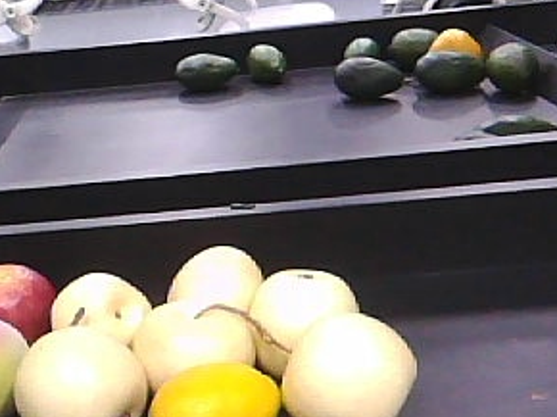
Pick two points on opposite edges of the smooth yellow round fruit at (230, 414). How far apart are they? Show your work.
Real size: about 8.0 cm
Endpoints: (148, 414), (277, 414)
Apparent size = 277 - 148 = 129 px
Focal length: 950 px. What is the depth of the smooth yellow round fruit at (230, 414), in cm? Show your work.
Distance from the camera = focal length * real size / apparent size = 950 * 8.0 / 129 = 58.9 cm
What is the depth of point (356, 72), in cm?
134.7
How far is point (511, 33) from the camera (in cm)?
143.6
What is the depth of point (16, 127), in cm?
141.6
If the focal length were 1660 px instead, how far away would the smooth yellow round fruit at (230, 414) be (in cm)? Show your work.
Distance from the camera = focal length * real size / apparent size = 1660 * 8.0 / 129 = 102.9 cm
